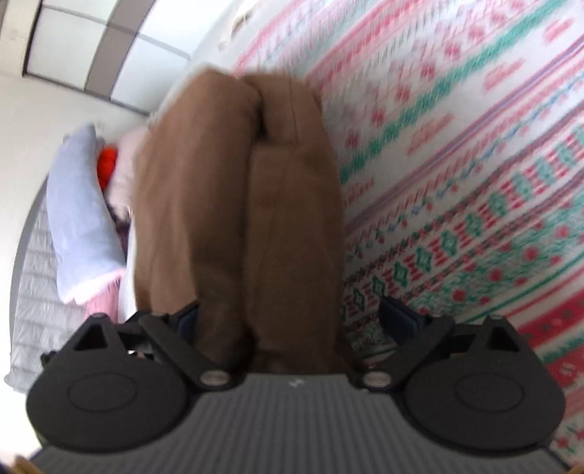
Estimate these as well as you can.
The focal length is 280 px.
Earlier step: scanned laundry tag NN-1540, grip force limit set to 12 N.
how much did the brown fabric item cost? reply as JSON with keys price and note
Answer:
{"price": null, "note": "can't tell the price from a photo"}
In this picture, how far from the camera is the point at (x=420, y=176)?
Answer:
The point at (x=420, y=176) sits about 160 mm away.
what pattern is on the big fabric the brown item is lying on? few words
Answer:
Stripes with small geometric motifs
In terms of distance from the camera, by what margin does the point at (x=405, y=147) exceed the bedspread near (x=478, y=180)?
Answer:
Depth difference is 43 mm.
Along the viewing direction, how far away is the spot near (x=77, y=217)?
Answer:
913 mm, roughly.
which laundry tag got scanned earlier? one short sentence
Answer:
The scanned laundry tag was NN-1540.
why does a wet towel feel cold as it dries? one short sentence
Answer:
Evaporating water carries heat away from the towel.
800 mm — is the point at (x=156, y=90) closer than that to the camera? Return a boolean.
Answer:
false
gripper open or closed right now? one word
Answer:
Open
